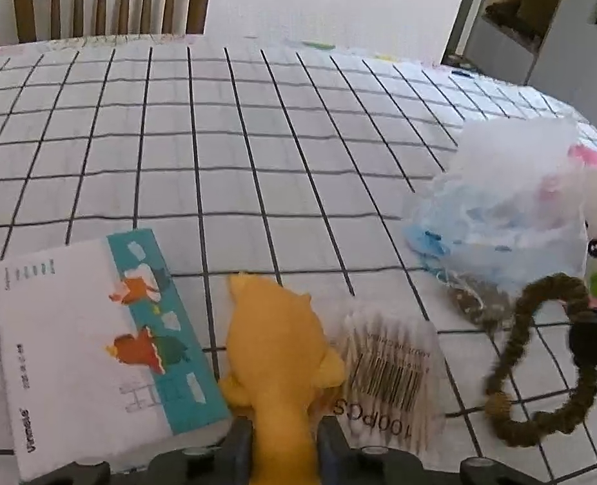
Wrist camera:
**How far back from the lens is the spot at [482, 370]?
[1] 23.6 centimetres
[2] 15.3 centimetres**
1

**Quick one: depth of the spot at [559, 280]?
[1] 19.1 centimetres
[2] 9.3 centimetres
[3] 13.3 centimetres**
1

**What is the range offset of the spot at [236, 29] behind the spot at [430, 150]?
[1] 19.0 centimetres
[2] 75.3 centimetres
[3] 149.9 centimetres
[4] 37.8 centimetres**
2

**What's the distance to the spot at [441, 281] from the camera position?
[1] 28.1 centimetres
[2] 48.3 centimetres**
1

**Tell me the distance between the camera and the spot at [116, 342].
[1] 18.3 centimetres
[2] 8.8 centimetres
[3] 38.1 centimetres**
1

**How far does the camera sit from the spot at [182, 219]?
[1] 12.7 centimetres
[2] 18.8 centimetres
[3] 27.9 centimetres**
3

